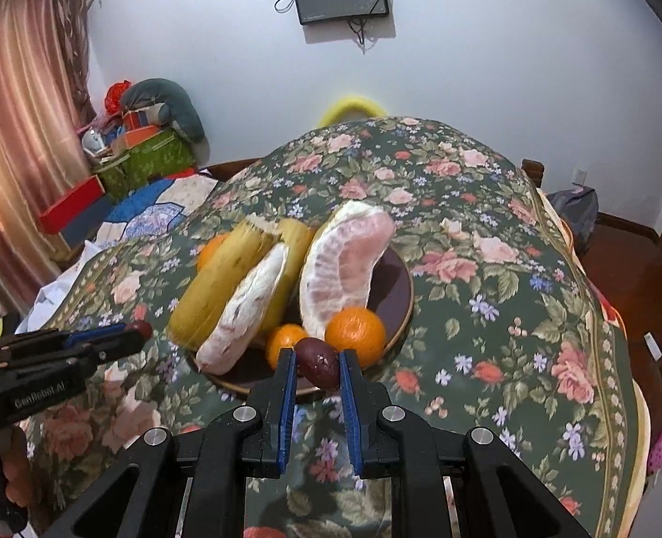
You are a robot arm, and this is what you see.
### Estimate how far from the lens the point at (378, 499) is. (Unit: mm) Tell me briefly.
The point at (378, 499) has a depth from the camera of 121 mm.

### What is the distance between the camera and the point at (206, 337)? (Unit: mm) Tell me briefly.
The point at (206, 337) appears at a camera distance of 191 mm.

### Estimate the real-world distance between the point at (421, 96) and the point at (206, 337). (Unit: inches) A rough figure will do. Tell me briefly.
Straight-line distance, the point at (421, 96) to the point at (206, 337): 54 in.

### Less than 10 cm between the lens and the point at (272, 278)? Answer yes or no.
no

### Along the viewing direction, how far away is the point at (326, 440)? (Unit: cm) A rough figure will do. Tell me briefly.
In this image, the depth of the point at (326, 440) is roughly 15 cm.

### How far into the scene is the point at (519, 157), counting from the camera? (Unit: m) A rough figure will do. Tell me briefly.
Looking through the camera, the point at (519, 157) is about 1.19 m away.

